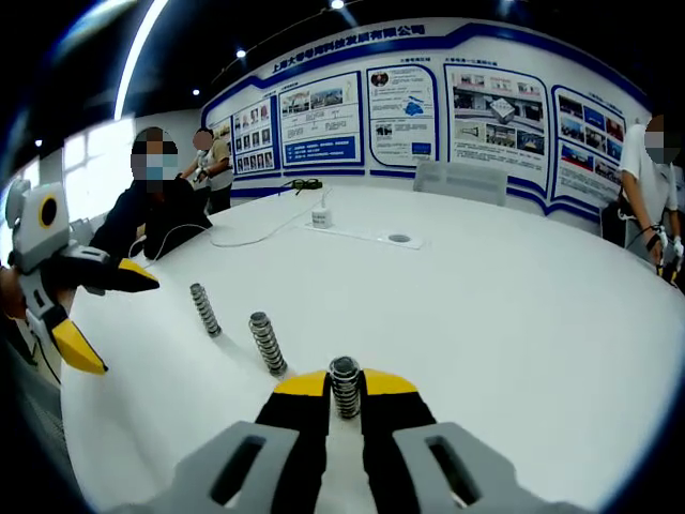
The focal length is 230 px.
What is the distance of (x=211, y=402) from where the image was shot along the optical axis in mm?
127

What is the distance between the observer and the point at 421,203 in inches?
27.07

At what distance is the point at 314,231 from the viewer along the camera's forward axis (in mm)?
460

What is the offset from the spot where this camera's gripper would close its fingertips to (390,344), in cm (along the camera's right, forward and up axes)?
(3.4, 6.2, -0.9)

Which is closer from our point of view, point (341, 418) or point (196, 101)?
point (341, 418)

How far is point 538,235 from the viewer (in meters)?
0.444

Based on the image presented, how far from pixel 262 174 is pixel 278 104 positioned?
3.530ft

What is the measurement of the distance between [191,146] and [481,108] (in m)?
4.820

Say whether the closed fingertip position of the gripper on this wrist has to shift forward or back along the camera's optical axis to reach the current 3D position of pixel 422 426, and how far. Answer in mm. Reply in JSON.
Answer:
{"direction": "back", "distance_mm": 68}

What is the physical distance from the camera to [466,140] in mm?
1536

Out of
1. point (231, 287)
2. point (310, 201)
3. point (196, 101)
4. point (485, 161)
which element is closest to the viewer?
point (231, 287)

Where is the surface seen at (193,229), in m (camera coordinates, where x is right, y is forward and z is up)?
(-0.421, 0.508, 0.096)

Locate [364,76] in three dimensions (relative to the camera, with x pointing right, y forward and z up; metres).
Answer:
(0.177, 1.670, 1.890)

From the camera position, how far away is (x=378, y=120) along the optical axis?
1857 millimetres

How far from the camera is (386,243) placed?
0.392 meters

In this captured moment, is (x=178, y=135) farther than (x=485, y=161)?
Yes

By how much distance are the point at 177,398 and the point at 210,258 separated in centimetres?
29.9

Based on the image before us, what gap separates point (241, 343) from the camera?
188mm

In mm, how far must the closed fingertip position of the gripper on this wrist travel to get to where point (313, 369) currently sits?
56

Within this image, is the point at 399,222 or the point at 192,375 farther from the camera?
the point at 399,222

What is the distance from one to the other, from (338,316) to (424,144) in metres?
2.046

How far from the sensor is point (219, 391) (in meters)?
0.138

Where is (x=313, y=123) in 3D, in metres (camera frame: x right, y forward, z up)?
(-0.389, 2.213, 1.629)

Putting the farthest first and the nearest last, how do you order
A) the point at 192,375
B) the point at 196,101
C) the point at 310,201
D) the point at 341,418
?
1. the point at 196,101
2. the point at 310,201
3. the point at 192,375
4. the point at 341,418

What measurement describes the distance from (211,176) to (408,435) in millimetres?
2446

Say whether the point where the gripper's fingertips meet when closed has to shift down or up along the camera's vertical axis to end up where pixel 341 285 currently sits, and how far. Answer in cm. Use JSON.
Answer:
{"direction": "up", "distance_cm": 3.6}

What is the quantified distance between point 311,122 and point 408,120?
1132 millimetres
